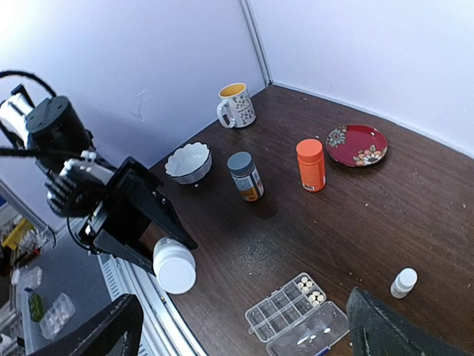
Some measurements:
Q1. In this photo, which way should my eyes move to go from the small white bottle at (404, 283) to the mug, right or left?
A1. left

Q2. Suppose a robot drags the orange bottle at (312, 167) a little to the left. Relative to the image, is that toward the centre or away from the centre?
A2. toward the centre

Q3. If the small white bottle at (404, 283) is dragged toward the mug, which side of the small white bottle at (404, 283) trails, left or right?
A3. right

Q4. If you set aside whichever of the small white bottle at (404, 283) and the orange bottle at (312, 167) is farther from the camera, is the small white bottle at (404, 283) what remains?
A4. yes

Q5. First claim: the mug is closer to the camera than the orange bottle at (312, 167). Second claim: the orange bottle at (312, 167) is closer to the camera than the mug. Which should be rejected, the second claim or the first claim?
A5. the first claim

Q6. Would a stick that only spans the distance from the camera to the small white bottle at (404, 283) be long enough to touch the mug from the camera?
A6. no

